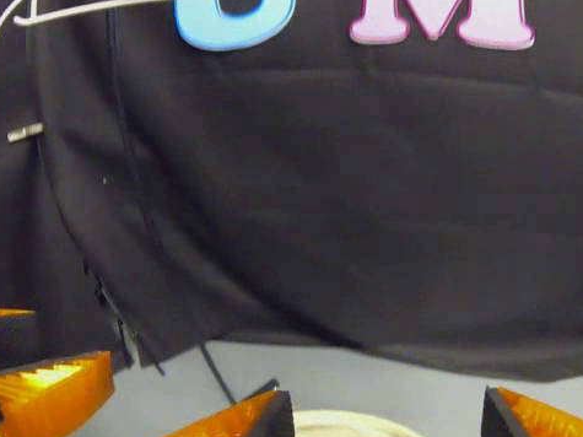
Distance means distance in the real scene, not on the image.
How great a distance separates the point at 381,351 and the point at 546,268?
0.532 metres

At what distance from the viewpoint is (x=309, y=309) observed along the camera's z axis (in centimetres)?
102.6

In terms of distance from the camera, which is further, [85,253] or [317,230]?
[85,253]

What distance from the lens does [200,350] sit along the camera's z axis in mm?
1325

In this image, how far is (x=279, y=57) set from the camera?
72.1cm

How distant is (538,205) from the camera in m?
0.690

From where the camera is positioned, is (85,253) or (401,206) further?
(85,253)

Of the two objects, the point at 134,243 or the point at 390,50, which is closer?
the point at 390,50

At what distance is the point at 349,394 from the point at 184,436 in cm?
102.3

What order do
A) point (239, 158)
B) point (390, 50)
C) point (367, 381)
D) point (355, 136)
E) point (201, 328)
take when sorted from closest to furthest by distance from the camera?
1. point (390, 50)
2. point (355, 136)
3. point (239, 158)
4. point (367, 381)
5. point (201, 328)

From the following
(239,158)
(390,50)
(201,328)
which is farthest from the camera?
(201,328)

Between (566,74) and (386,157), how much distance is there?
40.7 centimetres

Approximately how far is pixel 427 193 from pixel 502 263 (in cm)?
26.1

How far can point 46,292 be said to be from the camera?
112.9 centimetres

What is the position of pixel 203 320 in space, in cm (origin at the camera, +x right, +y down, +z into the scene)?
(-30.0, 37.0, 122.9)

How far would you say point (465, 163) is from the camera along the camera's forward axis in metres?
0.703

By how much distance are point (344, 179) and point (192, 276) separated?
0.565m

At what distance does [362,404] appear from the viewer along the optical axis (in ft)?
3.131

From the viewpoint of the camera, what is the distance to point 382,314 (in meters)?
0.964

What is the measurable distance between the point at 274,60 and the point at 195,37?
191 millimetres

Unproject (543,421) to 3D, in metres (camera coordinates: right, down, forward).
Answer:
(0.078, 0.076, 0.092)

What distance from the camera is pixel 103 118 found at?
3.034ft

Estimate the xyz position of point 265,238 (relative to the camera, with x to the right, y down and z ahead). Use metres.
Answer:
(-0.063, 0.054, 0.942)
